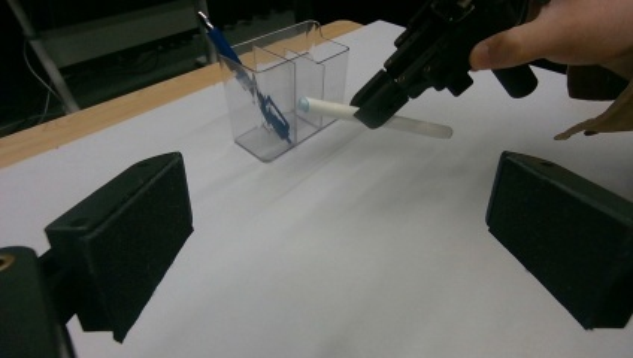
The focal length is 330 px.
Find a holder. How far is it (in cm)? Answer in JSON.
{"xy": [291, 67], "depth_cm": 29.3}
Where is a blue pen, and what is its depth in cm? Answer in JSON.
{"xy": [275, 120], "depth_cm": 31.5}
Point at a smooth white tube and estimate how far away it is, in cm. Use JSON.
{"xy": [339, 111], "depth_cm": 26.9}
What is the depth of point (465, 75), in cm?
22.1
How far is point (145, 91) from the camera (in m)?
0.480
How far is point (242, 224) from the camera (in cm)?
28.2
